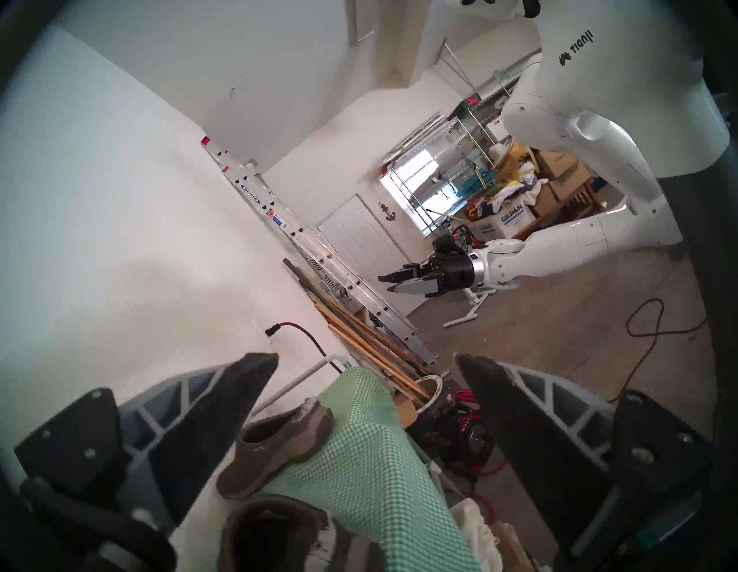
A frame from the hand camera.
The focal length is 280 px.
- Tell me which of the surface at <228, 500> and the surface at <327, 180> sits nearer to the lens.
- The surface at <228, 500>.
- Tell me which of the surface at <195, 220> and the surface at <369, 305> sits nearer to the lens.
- The surface at <195, 220>.
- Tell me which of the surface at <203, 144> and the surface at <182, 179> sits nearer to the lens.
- The surface at <182, 179>.
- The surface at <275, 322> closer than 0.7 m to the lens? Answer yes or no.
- No.
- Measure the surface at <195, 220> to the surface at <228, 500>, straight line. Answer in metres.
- 1.07 m.
